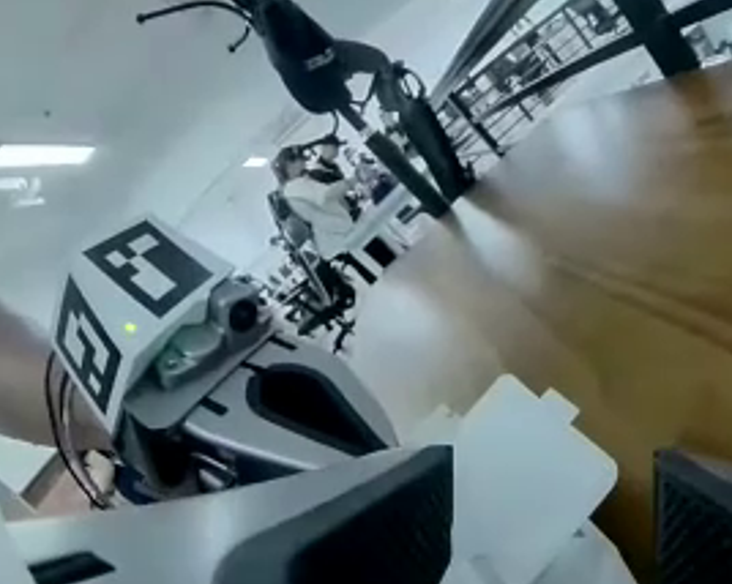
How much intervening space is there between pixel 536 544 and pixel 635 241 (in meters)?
0.21

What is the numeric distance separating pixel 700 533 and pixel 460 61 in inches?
57.96

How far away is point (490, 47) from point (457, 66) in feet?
0.99

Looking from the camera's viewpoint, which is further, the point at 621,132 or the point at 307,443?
the point at 621,132

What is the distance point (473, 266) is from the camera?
0.49 meters

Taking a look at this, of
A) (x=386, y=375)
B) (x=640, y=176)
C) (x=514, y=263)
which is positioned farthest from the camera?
(x=386, y=375)

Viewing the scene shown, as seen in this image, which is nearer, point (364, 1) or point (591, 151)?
point (591, 151)

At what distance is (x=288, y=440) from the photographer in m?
0.21

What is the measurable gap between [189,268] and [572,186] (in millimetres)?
376

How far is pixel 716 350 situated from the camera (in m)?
0.14

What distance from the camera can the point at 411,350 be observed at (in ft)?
1.52

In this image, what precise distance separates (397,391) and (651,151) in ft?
1.13

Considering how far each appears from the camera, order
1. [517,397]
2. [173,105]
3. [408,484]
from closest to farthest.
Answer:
[408,484] < [517,397] < [173,105]

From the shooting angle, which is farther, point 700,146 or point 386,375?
point 386,375

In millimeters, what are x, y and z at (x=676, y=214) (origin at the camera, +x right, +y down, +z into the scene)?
(202, -52, 219)

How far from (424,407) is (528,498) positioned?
8.09 inches

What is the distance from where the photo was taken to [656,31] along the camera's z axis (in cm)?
44.1

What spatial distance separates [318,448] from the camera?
8.06 inches

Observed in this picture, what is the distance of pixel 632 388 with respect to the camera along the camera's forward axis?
0.551 ft

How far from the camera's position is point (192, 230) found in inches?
216.58

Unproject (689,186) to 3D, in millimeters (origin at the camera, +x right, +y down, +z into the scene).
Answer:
(221, -74, 222)

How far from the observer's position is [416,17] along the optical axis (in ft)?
14.10

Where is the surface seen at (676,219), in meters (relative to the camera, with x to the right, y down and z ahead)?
(0.199, -0.047, 0.216)
